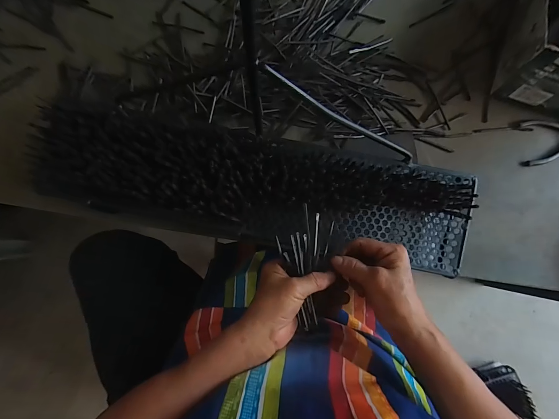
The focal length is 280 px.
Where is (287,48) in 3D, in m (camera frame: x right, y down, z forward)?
(0.014, -0.287, 0.492)

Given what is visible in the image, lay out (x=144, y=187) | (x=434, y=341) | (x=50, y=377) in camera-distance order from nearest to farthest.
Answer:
(x=434, y=341) < (x=144, y=187) < (x=50, y=377)

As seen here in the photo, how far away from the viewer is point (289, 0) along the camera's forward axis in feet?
1.672

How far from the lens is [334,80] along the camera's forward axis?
478mm

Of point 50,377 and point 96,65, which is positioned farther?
point 50,377

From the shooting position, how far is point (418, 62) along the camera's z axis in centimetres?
50.3

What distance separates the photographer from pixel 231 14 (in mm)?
504

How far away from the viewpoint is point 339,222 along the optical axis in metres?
0.386

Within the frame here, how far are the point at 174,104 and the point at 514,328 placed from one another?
131.0 cm

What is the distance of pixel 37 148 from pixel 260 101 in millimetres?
322

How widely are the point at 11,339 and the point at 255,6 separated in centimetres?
138.7

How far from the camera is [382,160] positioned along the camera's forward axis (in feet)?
1.281

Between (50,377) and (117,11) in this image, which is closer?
(117,11)

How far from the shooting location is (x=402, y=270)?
301 millimetres

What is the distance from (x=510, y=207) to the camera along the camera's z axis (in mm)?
474

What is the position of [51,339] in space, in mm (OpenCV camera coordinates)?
(-898, 510, 1087)

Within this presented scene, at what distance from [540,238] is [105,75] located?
0.802 metres

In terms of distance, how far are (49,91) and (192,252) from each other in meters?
0.661

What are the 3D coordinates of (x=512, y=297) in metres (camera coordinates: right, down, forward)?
(0.853, 0.322, 1.013)

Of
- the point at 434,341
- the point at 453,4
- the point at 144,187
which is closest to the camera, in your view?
the point at 434,341

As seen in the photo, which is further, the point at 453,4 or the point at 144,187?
the point at 453,4

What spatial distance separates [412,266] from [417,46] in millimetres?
407

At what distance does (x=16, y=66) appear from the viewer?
0.517 m
